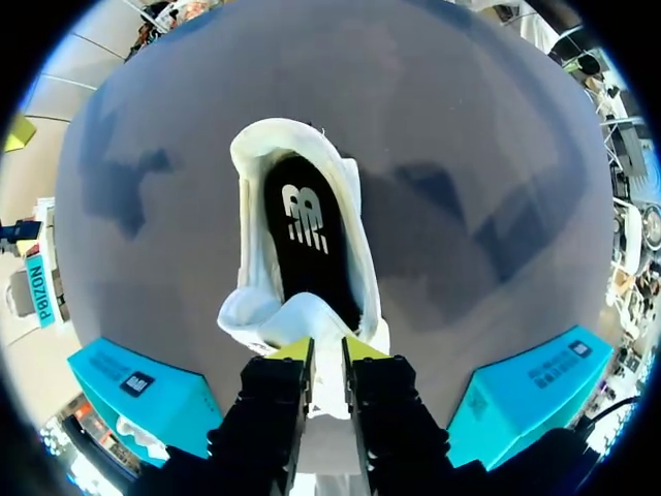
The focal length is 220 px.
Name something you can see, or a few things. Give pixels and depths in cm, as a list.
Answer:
- black insole (311, 259): 17.9 cm

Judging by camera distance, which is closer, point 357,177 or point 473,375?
point 357,177

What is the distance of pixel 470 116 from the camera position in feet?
0.59

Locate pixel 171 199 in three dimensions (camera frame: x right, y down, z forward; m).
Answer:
(-0.194, -0.065, 0.214)

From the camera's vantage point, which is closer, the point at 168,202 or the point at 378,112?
the point at 378,112

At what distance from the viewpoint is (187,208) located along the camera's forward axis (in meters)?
0.21

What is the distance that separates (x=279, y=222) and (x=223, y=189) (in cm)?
9.3

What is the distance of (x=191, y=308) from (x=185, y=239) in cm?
9.0

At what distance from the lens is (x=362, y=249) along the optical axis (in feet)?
0.40

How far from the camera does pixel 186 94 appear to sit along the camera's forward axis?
18.8 cm

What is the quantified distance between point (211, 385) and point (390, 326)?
286mm

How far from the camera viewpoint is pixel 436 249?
0.691ft

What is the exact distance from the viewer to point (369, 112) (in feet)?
0.62

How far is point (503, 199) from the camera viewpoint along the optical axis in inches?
7.72

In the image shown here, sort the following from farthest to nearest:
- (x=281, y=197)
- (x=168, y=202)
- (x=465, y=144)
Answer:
1. (x=168, y=202)
2. (x=465, y=144)
3. (x=281, y=197)

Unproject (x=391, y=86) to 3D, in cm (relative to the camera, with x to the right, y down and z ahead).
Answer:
(6.9, -18.4, 18.2)

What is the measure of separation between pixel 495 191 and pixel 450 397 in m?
0.30

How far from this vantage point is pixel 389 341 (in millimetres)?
230
